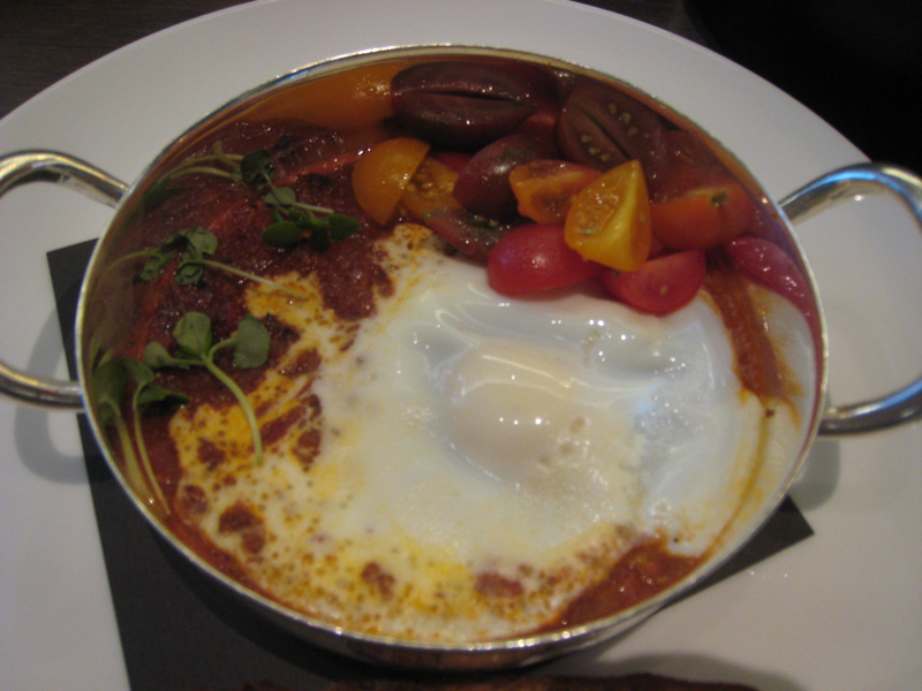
Determine the physical width of the dark purple tomato @ 461,103. Approximately 2 centimetres.
Determine the physical width of the food in pot @ 454,351. Approximately 15 centimetres.
Determine the physical width of the microgreen sprout @ 276,197. Approximately 2 centimetres.
Give an estimate of the overall length of the dark purple tomato @ 461,103. Approximately 3 centimetres.
